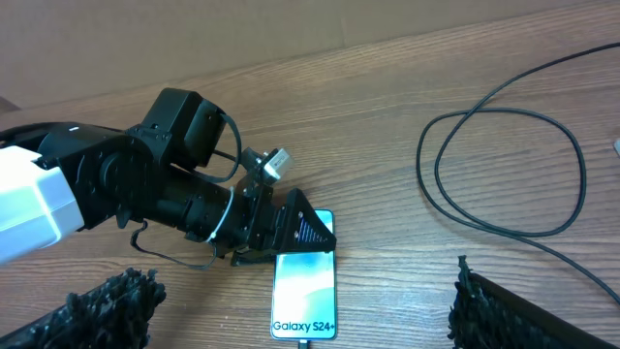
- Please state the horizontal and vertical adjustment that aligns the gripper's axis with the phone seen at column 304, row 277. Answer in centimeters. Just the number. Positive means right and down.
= [-0.5, 21.4]
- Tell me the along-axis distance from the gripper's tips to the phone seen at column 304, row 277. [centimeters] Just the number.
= 23.5
